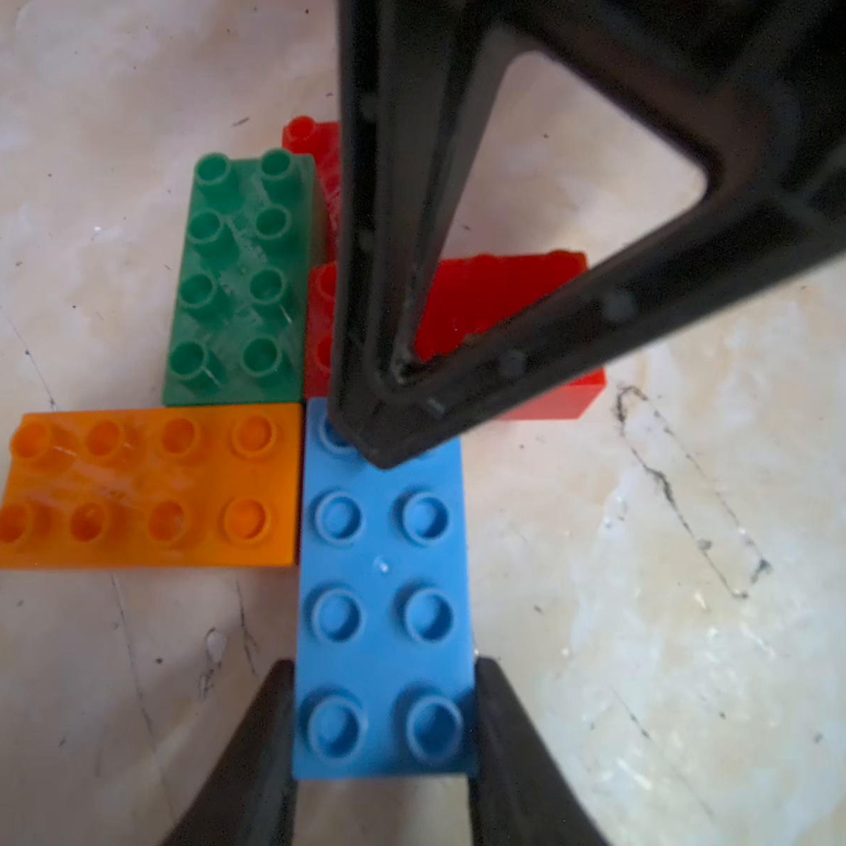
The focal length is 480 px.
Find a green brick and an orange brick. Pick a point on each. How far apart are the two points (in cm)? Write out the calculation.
Green brick: pixel (238, 280), depth ≈ 11.0 cm
Orange brick: pixel (143, 491), depth ≈ 9.6 cm
Offset across the image ≈ 4.6 cm
Depth offset = 11.0 − 9.6 = 1.4 cm
Distance = √(offset across the image² + depth offset²) = √(4.6² + 1.4²) = 4.8 cm
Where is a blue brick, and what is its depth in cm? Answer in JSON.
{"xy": [383, 572], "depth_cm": 8.6}
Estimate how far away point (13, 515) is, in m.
0.097
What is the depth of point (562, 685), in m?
0.114
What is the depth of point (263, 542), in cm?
9.0
